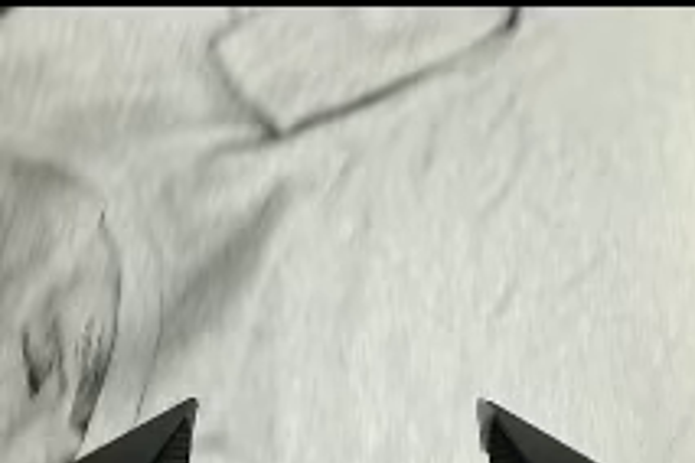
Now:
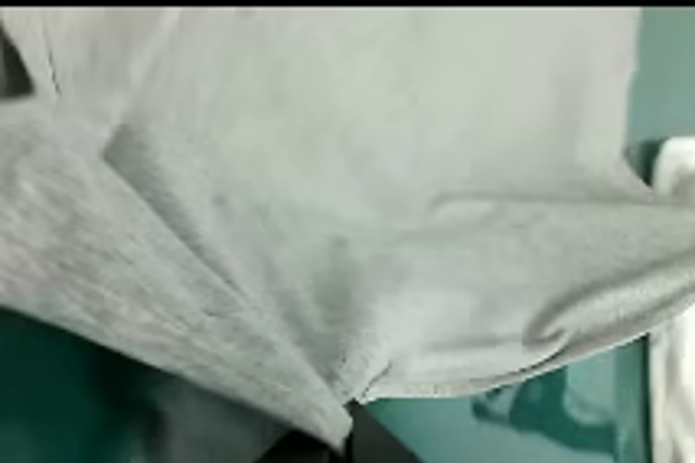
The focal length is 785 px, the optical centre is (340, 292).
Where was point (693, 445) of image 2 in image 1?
out of view
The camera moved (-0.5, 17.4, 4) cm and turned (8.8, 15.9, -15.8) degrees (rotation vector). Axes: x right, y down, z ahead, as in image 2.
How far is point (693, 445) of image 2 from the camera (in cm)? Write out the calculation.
Same point in image 1: out of view, so can't triangulate
Estimated depth: about 81.0 cm
